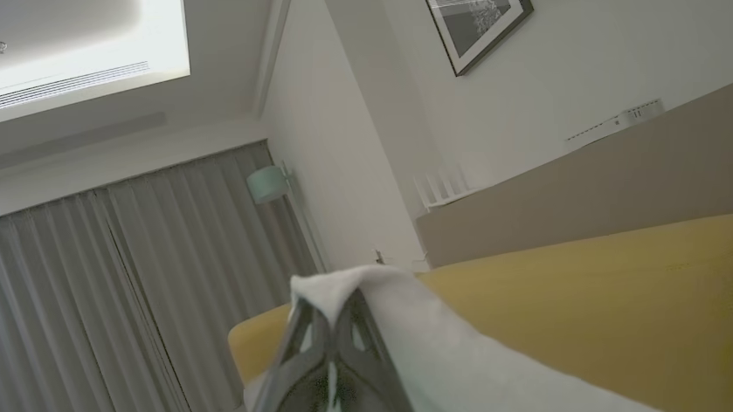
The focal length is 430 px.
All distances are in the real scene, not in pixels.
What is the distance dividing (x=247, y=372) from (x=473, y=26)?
222.3 centimetres

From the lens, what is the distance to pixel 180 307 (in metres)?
3.26

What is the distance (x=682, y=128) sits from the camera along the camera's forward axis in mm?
897

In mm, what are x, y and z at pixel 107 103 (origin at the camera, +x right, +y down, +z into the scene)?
(-1767, -709, 2859)

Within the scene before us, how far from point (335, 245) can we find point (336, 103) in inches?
43.53

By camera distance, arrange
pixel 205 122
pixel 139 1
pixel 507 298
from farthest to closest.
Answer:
pixel 205 122 > pixel 139 1 > pixel 507 298

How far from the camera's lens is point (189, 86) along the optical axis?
3.09m

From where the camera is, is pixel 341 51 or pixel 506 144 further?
pixel 341 51

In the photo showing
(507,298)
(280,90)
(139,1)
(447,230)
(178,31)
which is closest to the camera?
(507,298)

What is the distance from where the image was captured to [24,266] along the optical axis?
9.710ft

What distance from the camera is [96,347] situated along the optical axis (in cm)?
297.9

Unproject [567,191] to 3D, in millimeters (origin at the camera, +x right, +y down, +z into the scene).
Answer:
(529, -35, 1182)

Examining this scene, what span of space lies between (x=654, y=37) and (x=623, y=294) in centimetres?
78.1

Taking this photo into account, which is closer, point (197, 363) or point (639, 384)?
point (639, 384)

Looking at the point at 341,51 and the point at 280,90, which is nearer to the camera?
the point at 341,51

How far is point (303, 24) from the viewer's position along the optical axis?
95.30 inches

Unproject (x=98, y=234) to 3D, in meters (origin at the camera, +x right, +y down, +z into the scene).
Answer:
(-2.123, 0.213, 3.192)

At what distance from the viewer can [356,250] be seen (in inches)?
106.00

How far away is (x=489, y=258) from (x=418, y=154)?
0.85 meters

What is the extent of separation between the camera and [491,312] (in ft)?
3.57

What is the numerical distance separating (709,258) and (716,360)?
151mm

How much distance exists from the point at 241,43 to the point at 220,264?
5.580 feet

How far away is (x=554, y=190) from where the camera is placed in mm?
1221
